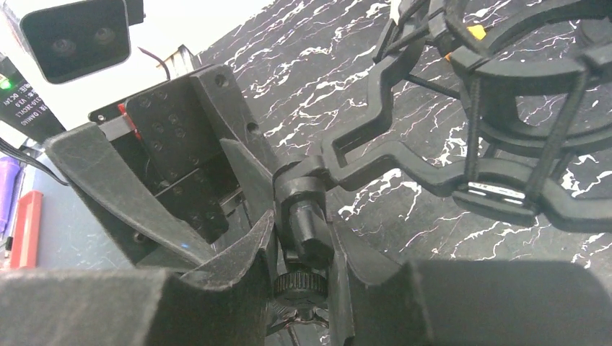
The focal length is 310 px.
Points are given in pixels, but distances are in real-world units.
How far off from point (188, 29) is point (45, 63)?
2.372 ft

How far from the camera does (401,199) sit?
39.2 centimetres

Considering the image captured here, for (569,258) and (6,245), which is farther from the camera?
(6,245)

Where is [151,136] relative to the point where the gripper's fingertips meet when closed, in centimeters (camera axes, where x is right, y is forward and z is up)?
(-8.2, 2.1, 4.1)

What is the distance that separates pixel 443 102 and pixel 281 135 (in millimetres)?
253

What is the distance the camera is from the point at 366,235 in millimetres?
389

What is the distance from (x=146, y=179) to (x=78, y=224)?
0.594m

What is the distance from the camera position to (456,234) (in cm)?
34.8

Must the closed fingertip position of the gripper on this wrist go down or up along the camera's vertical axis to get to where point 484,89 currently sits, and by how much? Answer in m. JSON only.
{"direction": "up", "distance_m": 0.049}

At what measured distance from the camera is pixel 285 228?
0.124m

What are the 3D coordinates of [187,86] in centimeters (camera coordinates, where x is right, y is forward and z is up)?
(-6.8, 17.8, 5.1)

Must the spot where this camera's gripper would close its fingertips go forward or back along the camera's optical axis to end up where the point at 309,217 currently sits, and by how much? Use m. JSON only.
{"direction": "back", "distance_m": 0.035}

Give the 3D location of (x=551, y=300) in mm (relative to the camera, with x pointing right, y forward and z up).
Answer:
(25, 32, -13)

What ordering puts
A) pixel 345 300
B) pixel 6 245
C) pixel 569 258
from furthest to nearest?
1. pixel 6 245
2. pixel 569 258
3. pixel 345 300

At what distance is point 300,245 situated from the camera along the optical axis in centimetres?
11.2

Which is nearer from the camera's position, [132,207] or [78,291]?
[78,291]

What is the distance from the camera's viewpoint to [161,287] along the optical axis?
0.112ft

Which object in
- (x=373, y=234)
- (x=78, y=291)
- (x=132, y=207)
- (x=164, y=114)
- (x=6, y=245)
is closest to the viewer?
(x=78, y=291)

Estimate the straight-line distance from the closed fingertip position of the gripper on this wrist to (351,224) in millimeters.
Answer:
264

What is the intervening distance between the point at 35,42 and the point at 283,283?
150mm

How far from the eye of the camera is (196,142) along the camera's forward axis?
7.39 inches

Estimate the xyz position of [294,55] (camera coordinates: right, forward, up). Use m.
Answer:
(-0.023, 0.615, 0.238)

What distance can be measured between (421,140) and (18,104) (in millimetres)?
403

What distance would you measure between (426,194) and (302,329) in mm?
219

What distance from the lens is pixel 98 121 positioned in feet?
0.538

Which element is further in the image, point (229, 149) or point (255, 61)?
point (255, 61)

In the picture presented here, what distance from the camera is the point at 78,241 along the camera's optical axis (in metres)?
0.605
